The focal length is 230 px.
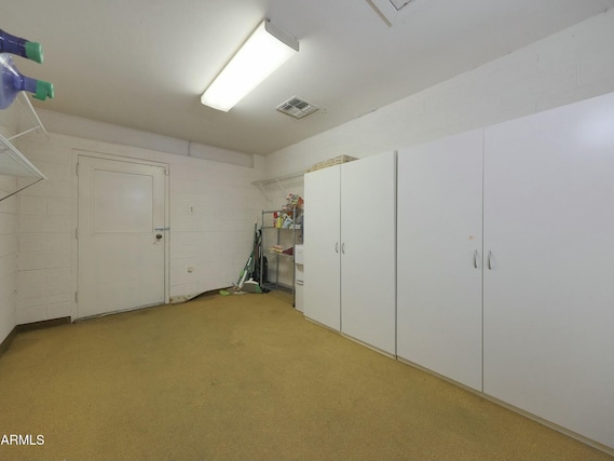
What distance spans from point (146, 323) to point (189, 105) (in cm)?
261

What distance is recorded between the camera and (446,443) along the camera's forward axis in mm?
1248

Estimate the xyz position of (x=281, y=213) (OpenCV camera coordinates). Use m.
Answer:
(-0.42, -0.29, 3.95)

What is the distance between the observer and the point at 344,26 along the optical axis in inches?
62.5

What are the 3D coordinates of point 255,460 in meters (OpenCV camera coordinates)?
(-0.25, 1.14, 1.17)

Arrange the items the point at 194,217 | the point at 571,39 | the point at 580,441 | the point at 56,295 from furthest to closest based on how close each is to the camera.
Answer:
1. the point at 194,217
2. the point at 56,295
3. the point at 571,39
4. the point at 580,441

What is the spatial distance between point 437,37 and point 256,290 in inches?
154

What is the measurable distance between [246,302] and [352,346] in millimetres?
1908

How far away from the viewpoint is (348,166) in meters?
2.40

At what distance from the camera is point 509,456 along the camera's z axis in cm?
117

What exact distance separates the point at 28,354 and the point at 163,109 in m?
2.72

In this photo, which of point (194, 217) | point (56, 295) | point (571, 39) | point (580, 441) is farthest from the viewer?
point (194, 217)

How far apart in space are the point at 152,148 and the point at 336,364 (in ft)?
12.5

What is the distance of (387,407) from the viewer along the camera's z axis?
4.91 feet

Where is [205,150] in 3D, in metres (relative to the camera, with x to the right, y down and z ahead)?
(-1.71, -1.35, 4.02)

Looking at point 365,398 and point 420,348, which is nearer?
point 365,398

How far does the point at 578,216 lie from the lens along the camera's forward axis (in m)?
1.25

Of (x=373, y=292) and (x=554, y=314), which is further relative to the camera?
(x=373, y=292)

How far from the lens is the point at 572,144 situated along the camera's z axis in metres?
1.27

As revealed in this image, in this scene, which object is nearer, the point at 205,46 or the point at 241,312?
the point at 205,46

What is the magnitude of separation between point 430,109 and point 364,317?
214cm

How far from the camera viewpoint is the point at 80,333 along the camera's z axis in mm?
2625

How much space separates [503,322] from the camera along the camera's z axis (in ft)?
4.85
